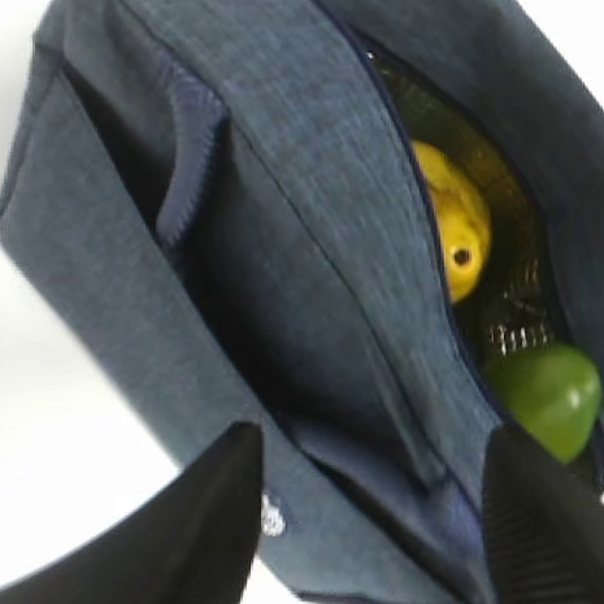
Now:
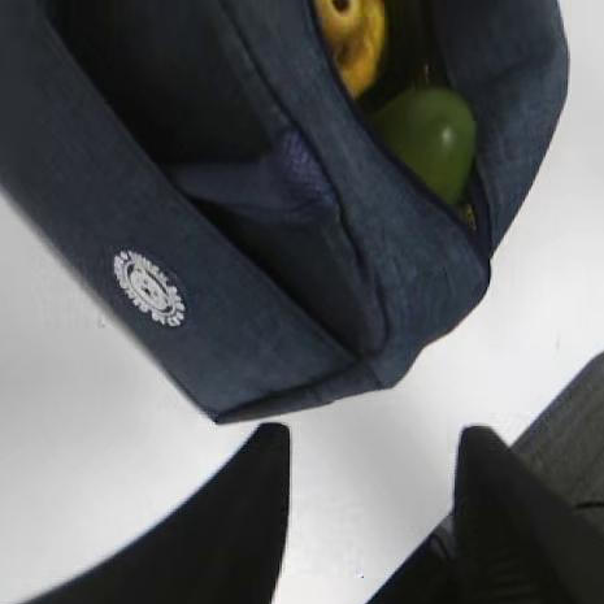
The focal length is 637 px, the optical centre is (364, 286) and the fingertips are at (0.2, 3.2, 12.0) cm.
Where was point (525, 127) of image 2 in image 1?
out of view
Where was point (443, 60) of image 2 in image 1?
[560, 301]
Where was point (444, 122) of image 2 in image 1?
[570, 386]
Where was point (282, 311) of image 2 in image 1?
[393, 561]
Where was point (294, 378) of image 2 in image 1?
[391, 598]
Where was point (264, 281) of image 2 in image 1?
[375, 533]
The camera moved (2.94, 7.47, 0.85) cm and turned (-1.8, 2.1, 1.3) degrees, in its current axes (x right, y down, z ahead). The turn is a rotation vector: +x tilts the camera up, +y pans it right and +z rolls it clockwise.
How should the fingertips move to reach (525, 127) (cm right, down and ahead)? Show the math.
Same point in image 1: out of view, so can't triangulate
Estimated depth ≈ 20.8 cm
Right of the camera = (x - centre x) · depth / focal length = (525 - 364) · 20.8 / 637 = 5.3 cm
Down from the camera = (y - centre y) · depth / focal length = (127 - 286) · 20.8 / 637 = -5.2 cm
From the fingertips = (right, down, depth) - fingertips = (5.3, -5.2, 20.8) - (0.2, 3.2, 12.0) = (5.1, -8.4, 8.8) cm
Would closing now pinch that exact spot? no
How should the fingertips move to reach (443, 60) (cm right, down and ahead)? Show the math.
Same point in image 1: (560, 301)
Lens distortion: small
Without the rotation = (560, 301) rotated by (1.8, -2.1, -1.3) degrees = (535, 277)
Disparity in y = 277 - 60 = 217 px
Pixels from centre = 277 - 286 = -9 px
Depth = (focal length · move down - pixels from centre · move ahead) / disparity = (637 · 7.47 - (-9) · 0.85) / 217 = (4758.39 - (-7.65)) / 217 = 4766.04 / 217 = 22.0 cm
Right of the camera = (x - centre x) · depth / focal length = (443 - 364) · 22.0 / 637 = 2.7 cm
Down from the camera = (y - centre y) · depth / focal length = (60 - 286) · 22.0 / 637 = -7.8 cm
From the fingertips = (right, down, depth) - fingertips = (2.7, -7.8, 22.0) - (0.2, 3.2, 12.0) = (2.5, -11.0, 10.0) cm
Would closing now pinch that exact spot? no
